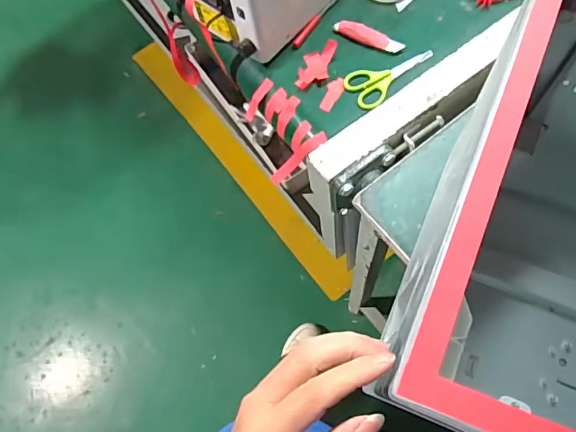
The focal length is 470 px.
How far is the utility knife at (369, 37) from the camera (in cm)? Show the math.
Edge pixels: (336, 23), (400, 53)
True size across the line of sight ≈ 10.0 cm
Apparent size = sqrt((400 - 336)^2 + (53 - 23)^2) = 71 px
Depth = focal length * true size / apparent size = 470 * 10.0 / 71 = 66.2 cm
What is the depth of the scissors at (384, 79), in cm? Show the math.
Edge pixels: (342, 81), (433, 56)
True size across the line of sight ≈ 12.8 cm
Apparent size = sqrt((433 - 342)^2 + (81 - 56)^2) = 94 px
Depth = focal length * true size / apparent size = 470 * 12.8 / 94 = 64.0 cm
